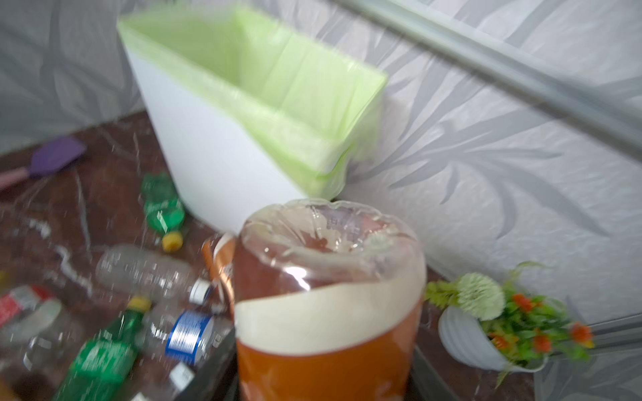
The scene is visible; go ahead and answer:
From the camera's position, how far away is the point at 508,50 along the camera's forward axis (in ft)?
1.059

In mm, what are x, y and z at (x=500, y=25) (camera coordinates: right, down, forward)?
(264, -233, 318)

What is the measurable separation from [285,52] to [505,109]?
372 millimetres

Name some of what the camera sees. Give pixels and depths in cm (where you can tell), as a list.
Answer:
- flower pot [487,333]: 35.9 cm
- orange label [326,305]

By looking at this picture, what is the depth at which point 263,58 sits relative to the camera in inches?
16.18

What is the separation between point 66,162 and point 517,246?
943 millimetres

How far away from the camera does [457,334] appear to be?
0.400 meters

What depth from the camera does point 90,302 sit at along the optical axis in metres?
0.357

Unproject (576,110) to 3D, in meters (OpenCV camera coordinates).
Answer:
(0.349, -0.113, 0.299)

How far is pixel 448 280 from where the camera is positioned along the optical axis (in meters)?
0.540

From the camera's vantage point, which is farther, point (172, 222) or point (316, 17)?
point (316, 17)

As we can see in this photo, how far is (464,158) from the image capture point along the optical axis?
43.4cm

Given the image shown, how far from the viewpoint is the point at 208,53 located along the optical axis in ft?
1.203

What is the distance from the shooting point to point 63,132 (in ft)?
1.928

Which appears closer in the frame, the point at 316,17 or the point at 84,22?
the point at 316,17

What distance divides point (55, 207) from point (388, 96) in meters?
0.674

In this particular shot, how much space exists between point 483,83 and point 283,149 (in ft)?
1.163

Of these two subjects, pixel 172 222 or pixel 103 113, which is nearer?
pixel 172 222
